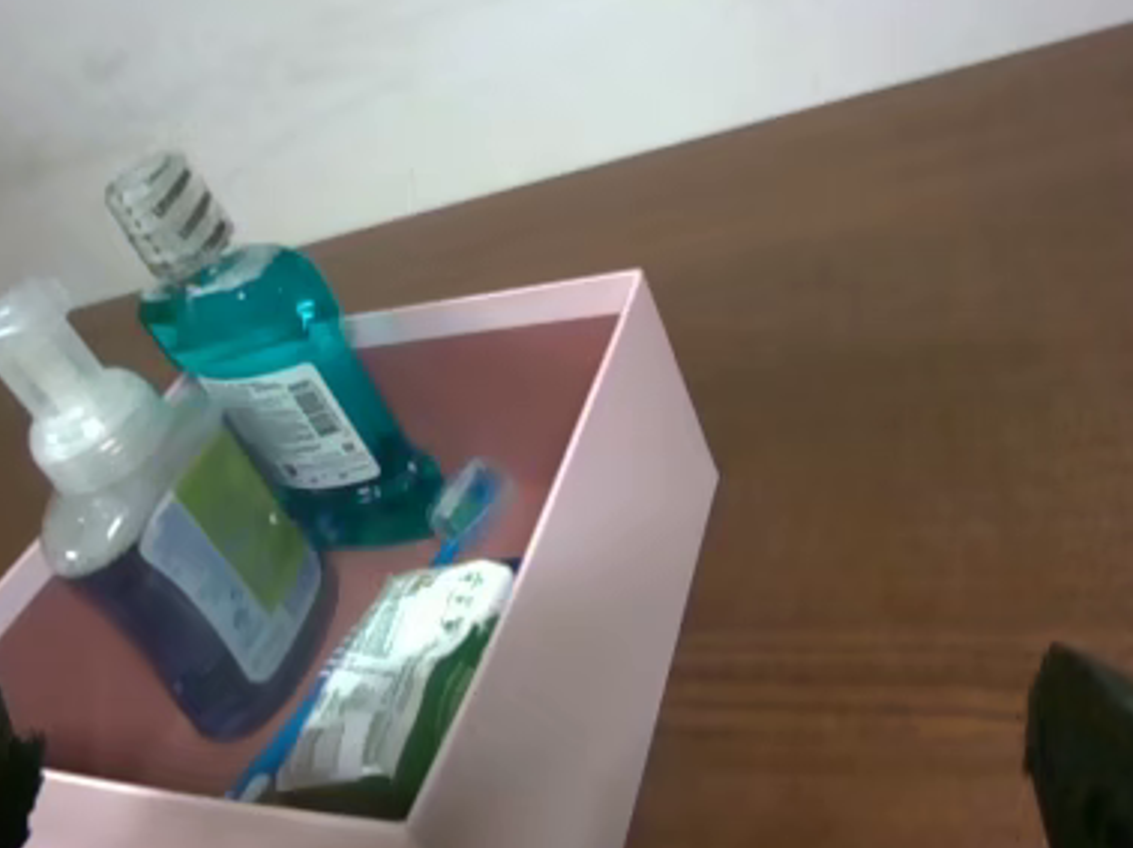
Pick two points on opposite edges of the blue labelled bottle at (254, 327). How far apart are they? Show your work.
Actual span ≈ 17.5 cm
Edge pixels: (132, 170), (417, 537)
Span in the image = sqrt((417 - 132)^2 + (537 - 170)^2) = 465 px
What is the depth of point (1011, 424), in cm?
32.4
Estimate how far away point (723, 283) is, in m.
0.467
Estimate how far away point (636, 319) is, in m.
0.302
